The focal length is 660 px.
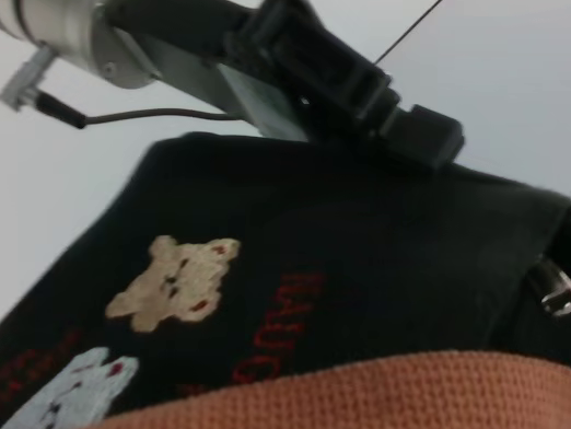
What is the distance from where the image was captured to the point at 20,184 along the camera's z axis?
0.71m

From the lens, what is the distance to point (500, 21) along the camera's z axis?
0.75 m

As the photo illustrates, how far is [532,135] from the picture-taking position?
2.142ft

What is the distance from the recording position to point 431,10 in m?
0.78

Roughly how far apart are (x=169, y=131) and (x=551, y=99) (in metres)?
0.41

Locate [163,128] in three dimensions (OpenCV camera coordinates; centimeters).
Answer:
(-13.5, -9.5, 74.5)

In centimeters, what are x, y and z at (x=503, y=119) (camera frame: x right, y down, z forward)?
(22.3, -9.7, 67.5)

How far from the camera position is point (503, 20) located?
29.47 inches

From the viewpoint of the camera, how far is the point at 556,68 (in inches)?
27.03

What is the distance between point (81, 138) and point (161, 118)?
87 millimetres

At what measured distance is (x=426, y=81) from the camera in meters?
0.74

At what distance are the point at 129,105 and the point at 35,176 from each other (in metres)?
0.12

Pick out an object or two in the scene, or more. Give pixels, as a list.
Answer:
- bag (385,281)

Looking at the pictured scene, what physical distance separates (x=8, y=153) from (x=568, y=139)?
0.56m

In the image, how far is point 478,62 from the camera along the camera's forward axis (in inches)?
28.61
